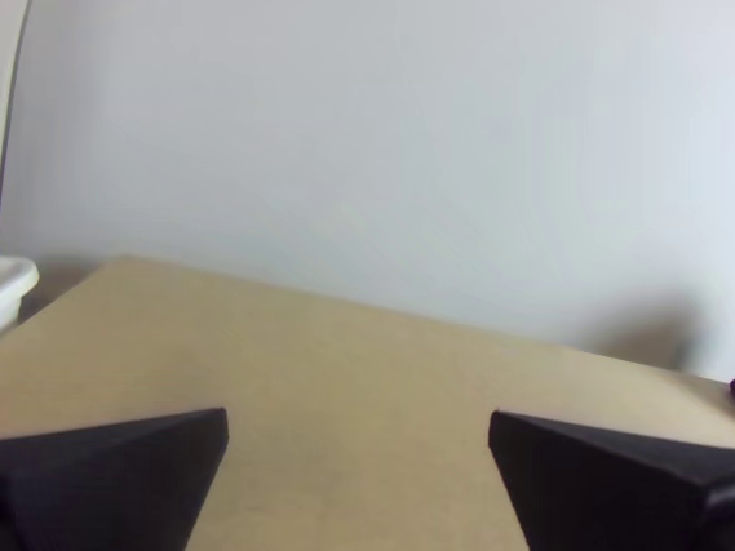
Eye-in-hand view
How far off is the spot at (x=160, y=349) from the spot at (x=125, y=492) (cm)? 33.0 cm
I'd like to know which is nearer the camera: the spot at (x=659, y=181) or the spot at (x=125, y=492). the spot at (x=125, y=492)
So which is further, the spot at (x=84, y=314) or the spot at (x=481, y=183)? the spot at (x=481, y=183)
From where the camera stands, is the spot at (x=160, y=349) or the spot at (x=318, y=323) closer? the spot at (x=160, y=349)
